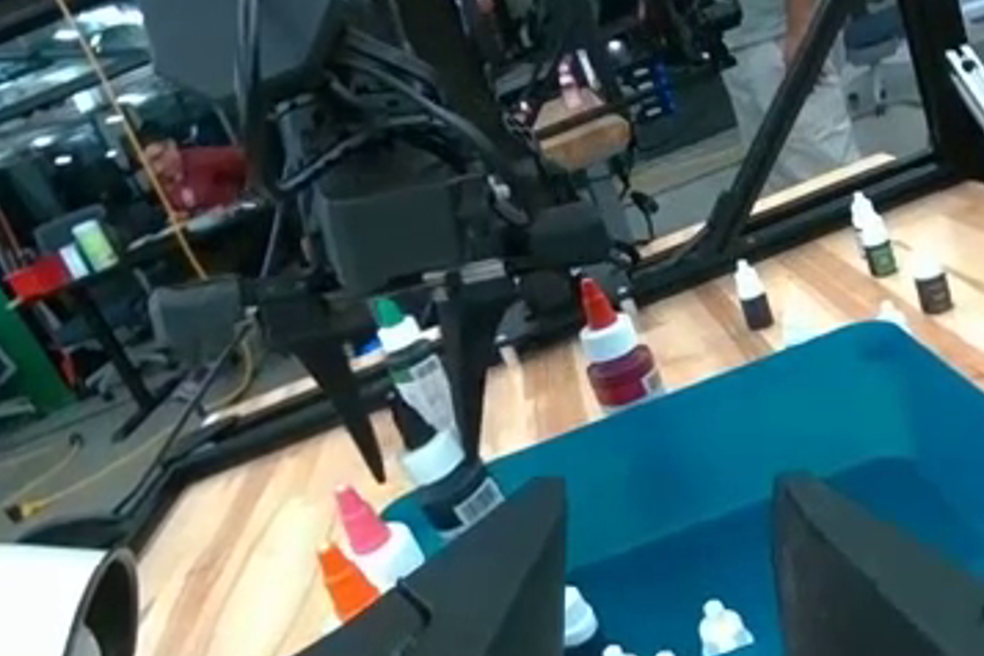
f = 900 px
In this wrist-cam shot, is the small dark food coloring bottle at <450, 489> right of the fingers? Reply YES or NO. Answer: NO
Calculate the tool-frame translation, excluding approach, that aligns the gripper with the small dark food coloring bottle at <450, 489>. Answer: 67 millimeters to the left / 111 millimeters down
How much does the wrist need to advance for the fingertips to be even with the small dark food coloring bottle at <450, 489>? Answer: approximately 217 millimeters
